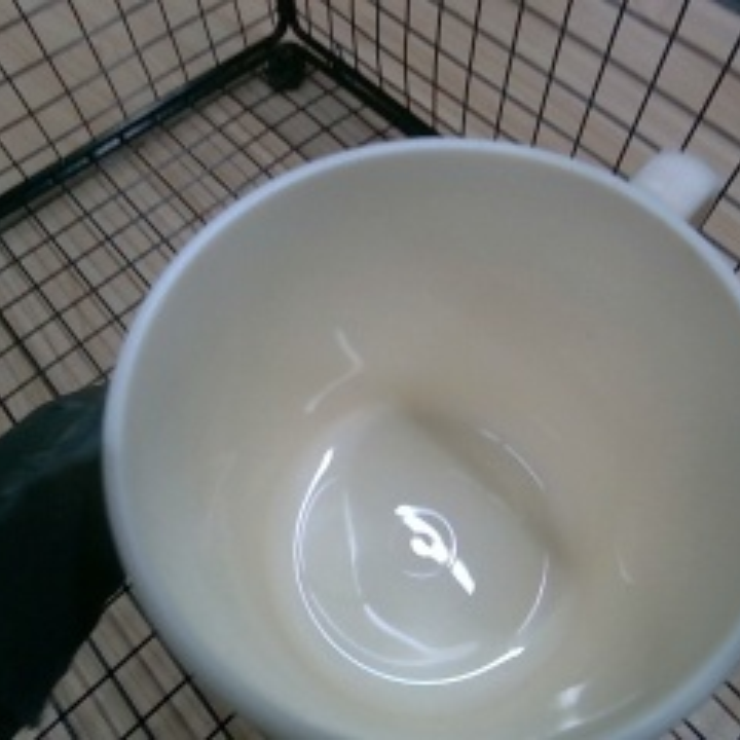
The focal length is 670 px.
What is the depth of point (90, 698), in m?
0.15
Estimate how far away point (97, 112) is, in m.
0.24
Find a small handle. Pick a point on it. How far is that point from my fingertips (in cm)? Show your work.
Where the fingertips would meet: pixel (428, 408), depth ≈ 11.2 cm
Small handle: pixel (676, 180), depth ≈ 11.1 cm
Forward = object depth - fingertip depth = 11.1 - 11.2 = -0.1 cm
Right of the fingertips ≈ 4.1 cm
Down from the fingertips ≈ -3.8 cm
Straight-line distance = sqrt(forward^2 + right^2 + down^2) = sqrt((-0.1)^2 + 4.1^2 + (-3.8)^2) = 5.6 cm
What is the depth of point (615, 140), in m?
0.22
